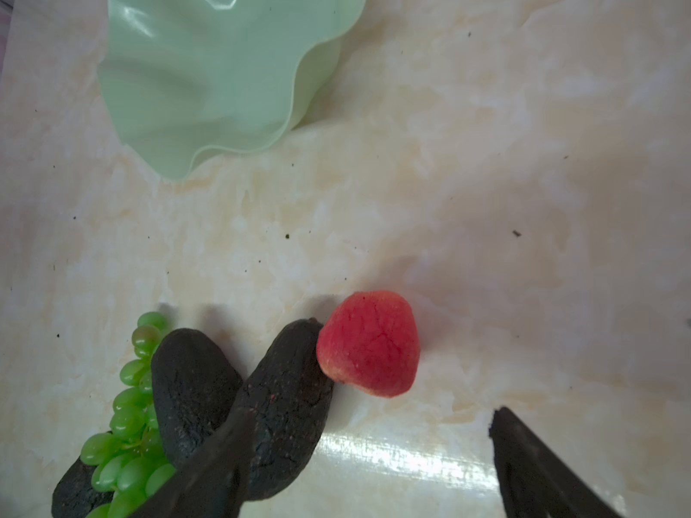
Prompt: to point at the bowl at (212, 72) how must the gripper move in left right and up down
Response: Move 0.138 meters left and 0.111 meters up to align with the bowl at (212, 72).

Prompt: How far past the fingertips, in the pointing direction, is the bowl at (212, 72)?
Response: I'd say 0.244 meters.

